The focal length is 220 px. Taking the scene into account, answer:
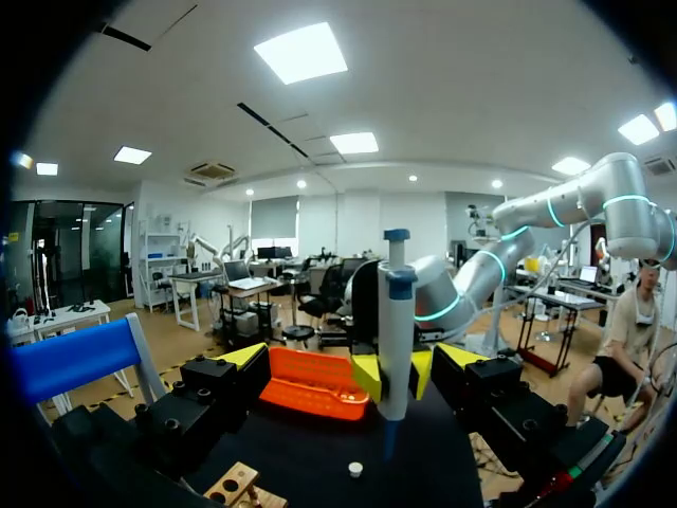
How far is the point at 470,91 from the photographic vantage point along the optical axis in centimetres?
139.3

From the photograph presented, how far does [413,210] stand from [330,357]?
16.329 feet

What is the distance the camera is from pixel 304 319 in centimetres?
329.1

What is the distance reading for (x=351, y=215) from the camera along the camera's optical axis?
5.217 meters

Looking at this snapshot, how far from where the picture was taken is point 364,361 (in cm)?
17.7

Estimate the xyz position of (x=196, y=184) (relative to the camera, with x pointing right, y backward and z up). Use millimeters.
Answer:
(-3251, -3744, 1698)

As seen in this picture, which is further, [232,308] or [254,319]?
[254,319]

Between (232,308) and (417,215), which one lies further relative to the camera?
(417,215)

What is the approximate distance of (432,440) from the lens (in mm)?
320

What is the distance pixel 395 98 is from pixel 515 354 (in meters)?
2.845

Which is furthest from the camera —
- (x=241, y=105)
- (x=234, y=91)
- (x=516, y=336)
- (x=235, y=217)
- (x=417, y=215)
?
(x=235, y=217)

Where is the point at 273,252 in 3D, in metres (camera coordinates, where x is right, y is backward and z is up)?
(-2.016, -5.744, 0.322)

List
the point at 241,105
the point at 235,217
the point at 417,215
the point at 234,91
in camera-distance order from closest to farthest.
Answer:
1. the point at 234,91
2. the point at 241,105
3. the point at 417,215
4. the point at 235,217

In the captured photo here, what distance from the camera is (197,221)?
4289 mm

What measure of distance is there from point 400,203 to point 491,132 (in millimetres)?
3085

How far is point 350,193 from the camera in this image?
5173 millimetres

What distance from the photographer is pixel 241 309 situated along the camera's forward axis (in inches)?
105.18

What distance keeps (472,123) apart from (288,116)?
7.003 ft

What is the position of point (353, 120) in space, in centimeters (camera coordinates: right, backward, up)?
(5.3, -222.9, 168.2)

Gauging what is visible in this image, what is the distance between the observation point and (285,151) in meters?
3.073

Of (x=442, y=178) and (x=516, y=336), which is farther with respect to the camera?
(x=442, y=178)

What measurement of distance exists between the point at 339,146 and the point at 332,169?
0.875 metres

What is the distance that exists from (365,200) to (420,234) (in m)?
1.511
